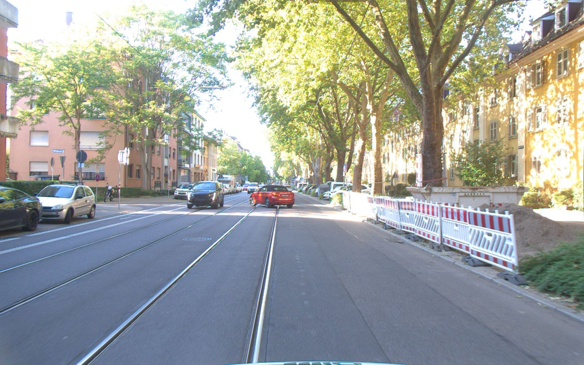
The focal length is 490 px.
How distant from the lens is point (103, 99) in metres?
38.5

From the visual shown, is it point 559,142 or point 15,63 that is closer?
point 15,63

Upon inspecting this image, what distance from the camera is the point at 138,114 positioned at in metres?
46.9

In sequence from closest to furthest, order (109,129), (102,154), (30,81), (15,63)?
(15,63)
(30,81)
(102,154)
(109,129)

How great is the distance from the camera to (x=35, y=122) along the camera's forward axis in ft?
156

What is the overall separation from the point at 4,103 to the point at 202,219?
47.6 ft

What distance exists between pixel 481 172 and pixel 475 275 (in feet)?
94.6

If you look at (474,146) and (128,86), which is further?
(128,86)

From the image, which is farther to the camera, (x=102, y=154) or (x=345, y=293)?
(x=102, y=154)

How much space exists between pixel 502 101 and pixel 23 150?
44.1 meters

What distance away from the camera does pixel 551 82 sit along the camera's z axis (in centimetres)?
3194

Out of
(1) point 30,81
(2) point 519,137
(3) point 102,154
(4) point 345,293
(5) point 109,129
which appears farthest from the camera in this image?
(5) point 109,129

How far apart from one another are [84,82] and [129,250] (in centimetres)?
3061

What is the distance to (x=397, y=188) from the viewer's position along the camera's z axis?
64.2 metres

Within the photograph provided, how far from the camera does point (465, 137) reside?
48931 mm

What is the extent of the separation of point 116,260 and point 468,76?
26030mm

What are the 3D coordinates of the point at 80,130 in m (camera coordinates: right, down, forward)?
(-17.45, -3.76, 39.67)

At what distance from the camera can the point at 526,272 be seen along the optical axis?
27.2ft

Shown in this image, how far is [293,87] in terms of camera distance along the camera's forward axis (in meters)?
28.1

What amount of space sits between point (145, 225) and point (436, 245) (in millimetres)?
10208

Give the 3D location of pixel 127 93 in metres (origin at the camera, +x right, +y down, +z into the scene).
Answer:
(-15.12, -7.36, 43.97)

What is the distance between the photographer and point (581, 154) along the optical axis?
1130 inches

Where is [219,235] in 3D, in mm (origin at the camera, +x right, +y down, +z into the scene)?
(-2280, 1571, 14418)
